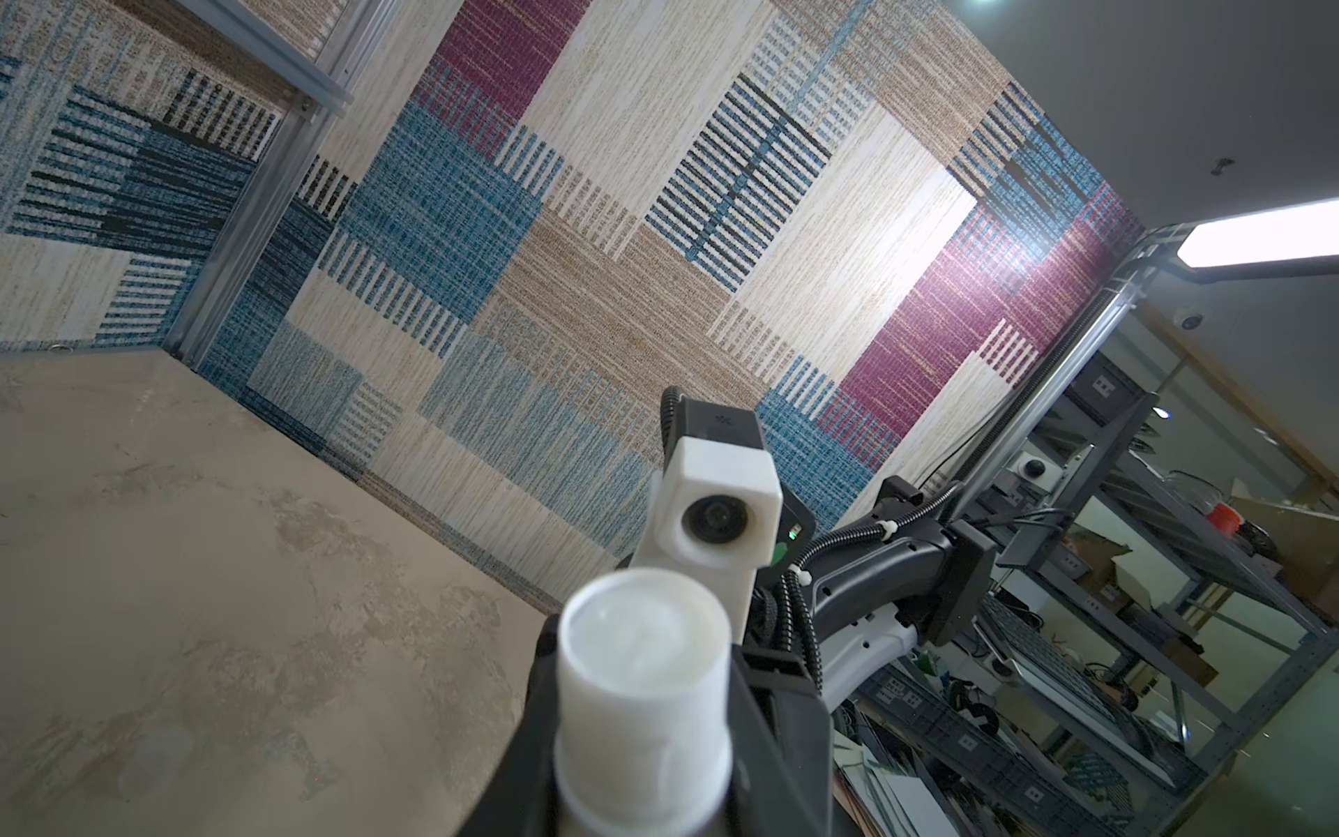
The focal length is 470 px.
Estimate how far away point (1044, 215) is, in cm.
65.4
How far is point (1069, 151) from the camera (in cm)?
63.8
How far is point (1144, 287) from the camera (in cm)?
65.5
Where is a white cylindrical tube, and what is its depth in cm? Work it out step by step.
Location: (644, 759)
Endpoints: (559, 703), (726, 701)
Size in the image = √((726 - 559)² + (703 - 701)²) = 167 px
Physical size ≈ 2.1 cm
Distance from the camera = focal length × physical size / size in the image = 470 × 2.1 / 167 = 5.9 cm
